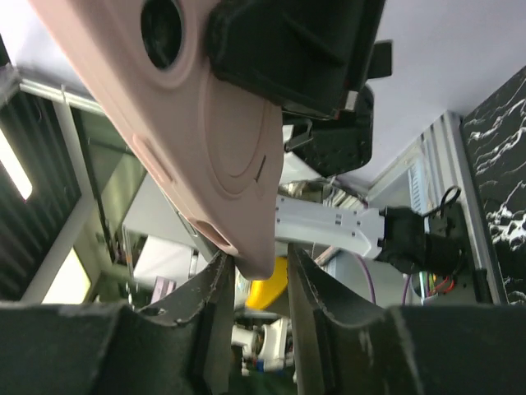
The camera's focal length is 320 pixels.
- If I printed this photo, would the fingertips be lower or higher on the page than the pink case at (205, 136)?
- Lower
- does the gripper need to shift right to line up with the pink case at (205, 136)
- No
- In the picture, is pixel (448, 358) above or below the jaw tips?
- Below
